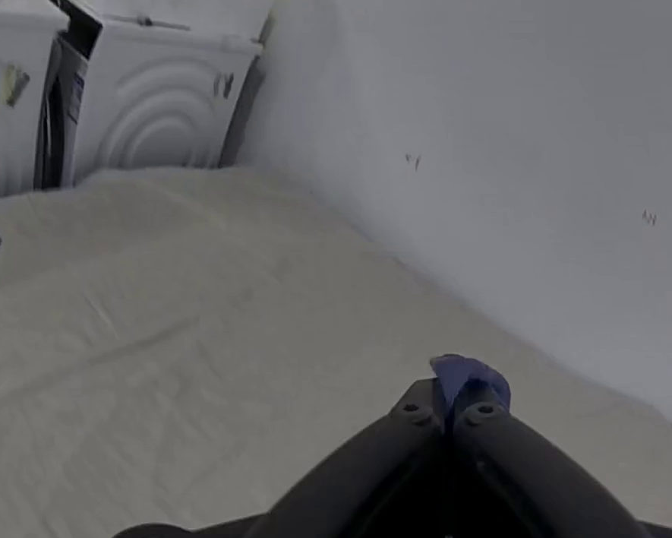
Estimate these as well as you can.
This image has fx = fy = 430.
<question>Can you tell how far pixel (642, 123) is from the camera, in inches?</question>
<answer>About 32.2 inches.</answer>
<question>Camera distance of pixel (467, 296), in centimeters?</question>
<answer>Pixel (467, 296) sits about 121.5 centimeters away.</answer>
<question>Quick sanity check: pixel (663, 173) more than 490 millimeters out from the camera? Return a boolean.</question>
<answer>True</answer>
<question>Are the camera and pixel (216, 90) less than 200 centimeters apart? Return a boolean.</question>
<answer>True</answer>
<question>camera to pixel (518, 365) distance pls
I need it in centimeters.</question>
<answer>Roughly 98.3 centimeters from the viewpoint.</answer>
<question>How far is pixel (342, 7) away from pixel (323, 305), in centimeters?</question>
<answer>91.6 centimeters or so.</answer>
